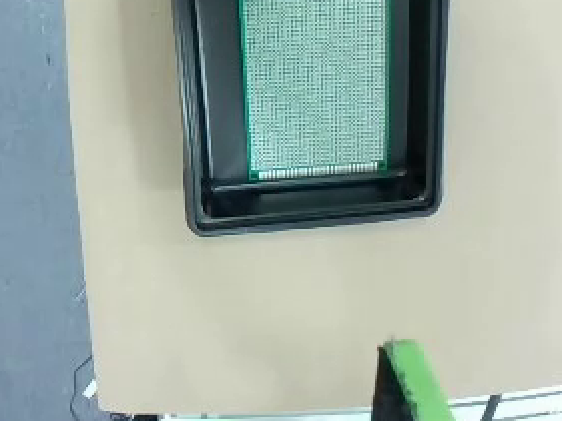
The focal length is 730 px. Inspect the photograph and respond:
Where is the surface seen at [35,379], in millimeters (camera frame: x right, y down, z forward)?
(-554, 400, 1569)

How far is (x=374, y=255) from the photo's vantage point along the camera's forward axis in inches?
17.49

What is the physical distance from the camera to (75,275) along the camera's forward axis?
1436 millimetres

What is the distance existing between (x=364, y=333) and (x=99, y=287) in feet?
0.57

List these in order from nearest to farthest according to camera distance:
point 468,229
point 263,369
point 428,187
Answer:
point 428,187 < point 468,229 < point 263,369

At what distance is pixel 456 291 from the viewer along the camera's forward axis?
46.6 centimetres

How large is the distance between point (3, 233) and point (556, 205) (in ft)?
3.88

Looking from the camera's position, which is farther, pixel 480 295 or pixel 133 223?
pixel 480 295

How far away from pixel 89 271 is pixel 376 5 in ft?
0.75

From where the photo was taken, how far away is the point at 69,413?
1631 millimetres

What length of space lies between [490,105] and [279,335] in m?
0.20

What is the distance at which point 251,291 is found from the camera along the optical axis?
0.45m

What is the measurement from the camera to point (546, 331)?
19.46 inches

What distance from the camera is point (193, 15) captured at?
0.34 metres

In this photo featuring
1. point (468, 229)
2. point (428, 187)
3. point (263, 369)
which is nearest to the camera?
point (428, 187)

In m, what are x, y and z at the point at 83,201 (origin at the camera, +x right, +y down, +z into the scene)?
(-0.113, -0.004, 0.404)

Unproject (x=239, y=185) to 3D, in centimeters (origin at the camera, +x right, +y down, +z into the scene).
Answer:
(-2.3, -1.4, 40.5)

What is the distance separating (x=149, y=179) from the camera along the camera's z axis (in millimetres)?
402

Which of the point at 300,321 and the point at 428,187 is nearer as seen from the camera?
the point at 428,187

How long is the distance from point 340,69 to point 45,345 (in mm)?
1322

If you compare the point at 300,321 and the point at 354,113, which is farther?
the point at 300,321

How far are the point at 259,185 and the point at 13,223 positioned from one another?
1089 millimetres

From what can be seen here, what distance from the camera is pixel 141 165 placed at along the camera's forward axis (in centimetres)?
39.7
